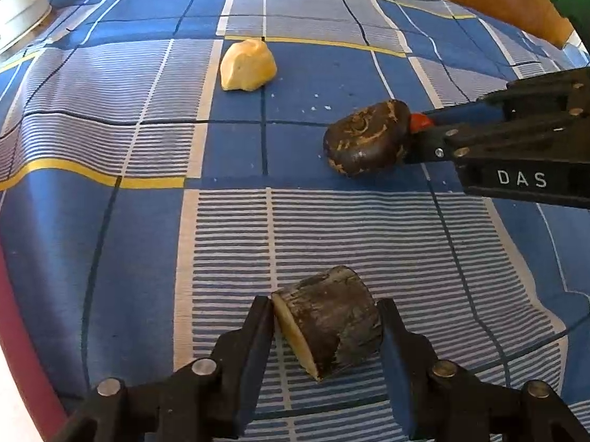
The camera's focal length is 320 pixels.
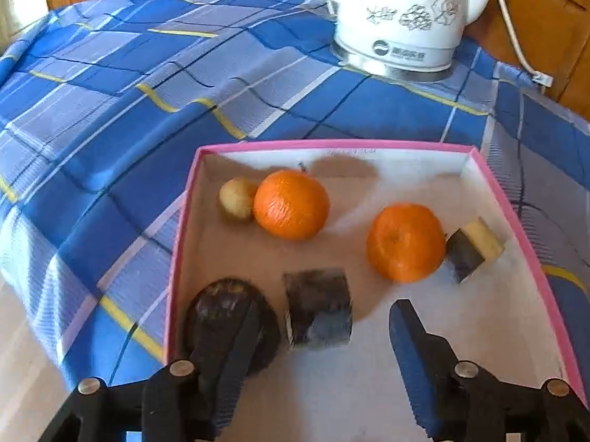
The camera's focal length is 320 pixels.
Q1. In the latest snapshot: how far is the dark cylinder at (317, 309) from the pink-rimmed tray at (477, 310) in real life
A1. The segment joining the pink-rimmed tray at (477, 310) and the dark cylinder at (317, 309) has a length of 3.9 in.

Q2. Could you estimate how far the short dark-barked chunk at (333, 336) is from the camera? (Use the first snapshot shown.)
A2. The camera sees the short dark-barked chunk at (333, 336) at a depth of 3.8 in.

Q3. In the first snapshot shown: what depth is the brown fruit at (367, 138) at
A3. Along the camera's viewing axis, the brown fruit at (367, 138) is 6.0 in out.

